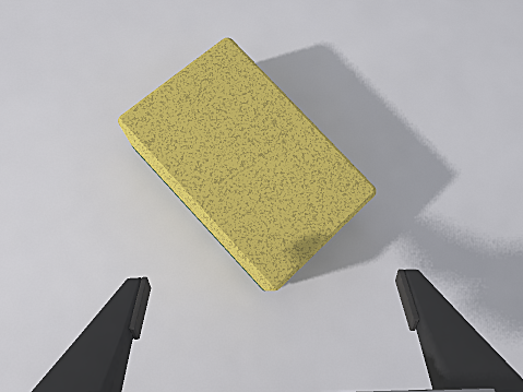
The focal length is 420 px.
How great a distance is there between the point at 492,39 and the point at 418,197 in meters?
0.12

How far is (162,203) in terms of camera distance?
0.733 feet

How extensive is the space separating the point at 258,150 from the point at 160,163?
45 millimetres

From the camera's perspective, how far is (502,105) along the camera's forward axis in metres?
0.26

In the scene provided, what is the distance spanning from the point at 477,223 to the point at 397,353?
0.09m

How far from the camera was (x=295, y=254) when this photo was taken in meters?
0.19

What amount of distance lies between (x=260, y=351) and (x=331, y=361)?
37mm

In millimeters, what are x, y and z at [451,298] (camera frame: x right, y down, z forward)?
(103, 56, 226)

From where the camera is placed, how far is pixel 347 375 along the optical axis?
21.3 cm

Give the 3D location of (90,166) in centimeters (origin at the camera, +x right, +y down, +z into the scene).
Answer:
(-9.0, -1.5, 22.4)

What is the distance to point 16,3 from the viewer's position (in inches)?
9.48

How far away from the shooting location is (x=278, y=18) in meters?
0.26

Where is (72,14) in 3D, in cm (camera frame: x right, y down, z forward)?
(-10.7, -10.3, 24.3)

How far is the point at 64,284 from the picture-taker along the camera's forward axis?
21.0cm

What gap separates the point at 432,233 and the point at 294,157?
0.10 m

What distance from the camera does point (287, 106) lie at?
20.4cm

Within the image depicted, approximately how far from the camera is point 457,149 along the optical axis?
0.25m

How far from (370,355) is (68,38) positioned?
0.24 m
